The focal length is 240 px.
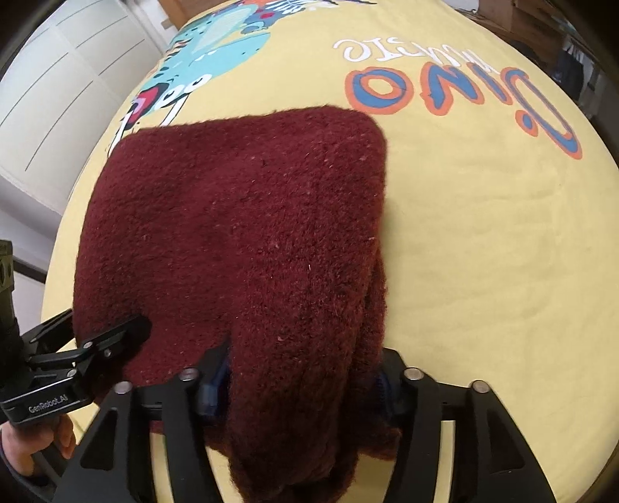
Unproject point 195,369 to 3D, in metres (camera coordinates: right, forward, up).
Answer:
(-0.042, 0.078, -0.040)

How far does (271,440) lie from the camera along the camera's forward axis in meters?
0.067

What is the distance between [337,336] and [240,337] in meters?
0.035

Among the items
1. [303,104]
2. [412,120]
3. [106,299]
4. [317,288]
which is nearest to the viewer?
[317,288]

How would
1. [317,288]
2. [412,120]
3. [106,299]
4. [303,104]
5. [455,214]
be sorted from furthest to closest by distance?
[303,104], [412,120], [455,214], [106,299], [317,288]

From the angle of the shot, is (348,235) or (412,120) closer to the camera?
(348,235)

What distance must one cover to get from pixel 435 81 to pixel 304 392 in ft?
1.056

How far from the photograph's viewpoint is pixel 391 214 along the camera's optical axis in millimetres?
163

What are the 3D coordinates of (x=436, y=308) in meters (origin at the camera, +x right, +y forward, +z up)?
(0.085, 0.138, -0.029)

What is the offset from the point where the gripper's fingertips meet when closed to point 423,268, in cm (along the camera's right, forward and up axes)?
(7.7, 1.8, 3.4)

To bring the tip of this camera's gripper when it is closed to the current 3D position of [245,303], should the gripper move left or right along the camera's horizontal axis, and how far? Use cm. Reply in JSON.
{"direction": "left", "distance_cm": 2.4}

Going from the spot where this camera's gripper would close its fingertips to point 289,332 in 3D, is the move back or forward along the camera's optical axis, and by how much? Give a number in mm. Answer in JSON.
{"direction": "back", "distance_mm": 52}

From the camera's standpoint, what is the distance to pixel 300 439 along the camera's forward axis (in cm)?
6.9

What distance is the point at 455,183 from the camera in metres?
0.155

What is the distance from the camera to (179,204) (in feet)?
0.416

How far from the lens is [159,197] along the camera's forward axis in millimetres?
127

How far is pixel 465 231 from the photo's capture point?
0.144m

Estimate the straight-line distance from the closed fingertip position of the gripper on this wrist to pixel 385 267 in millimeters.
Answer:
67

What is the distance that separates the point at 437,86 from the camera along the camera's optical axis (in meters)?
0.186

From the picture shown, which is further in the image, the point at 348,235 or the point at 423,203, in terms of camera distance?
the point at 423,203

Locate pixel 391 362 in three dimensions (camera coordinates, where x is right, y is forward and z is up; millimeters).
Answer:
(35, 87, -40)

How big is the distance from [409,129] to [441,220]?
0.096 m

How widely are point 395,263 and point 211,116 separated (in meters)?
0.300

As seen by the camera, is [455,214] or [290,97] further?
[290,97]

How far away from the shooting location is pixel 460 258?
14.1 cm

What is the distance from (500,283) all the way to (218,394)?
0.587 feet

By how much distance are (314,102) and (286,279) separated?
0.227m
